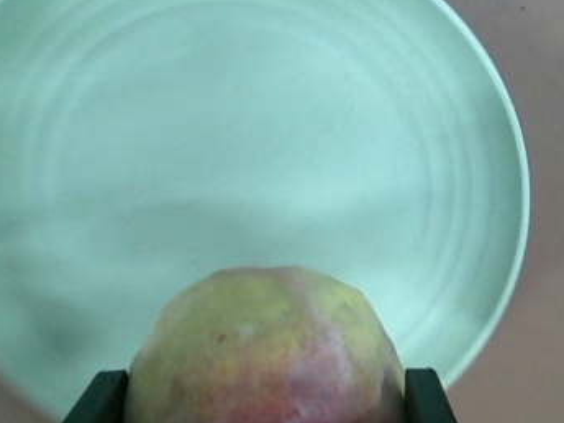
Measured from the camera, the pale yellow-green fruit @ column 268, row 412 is 14.0 cm away.
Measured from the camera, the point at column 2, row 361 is 27.4 cm away.
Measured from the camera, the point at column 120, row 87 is 24.3 cm away.
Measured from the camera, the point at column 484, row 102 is 23.4 cm away.
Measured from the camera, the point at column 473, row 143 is 24.2 cm away.
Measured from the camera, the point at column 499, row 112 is 23.4 cm away.
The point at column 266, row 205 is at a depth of 26.2 cm.
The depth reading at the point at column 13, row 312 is 27.5 cm.
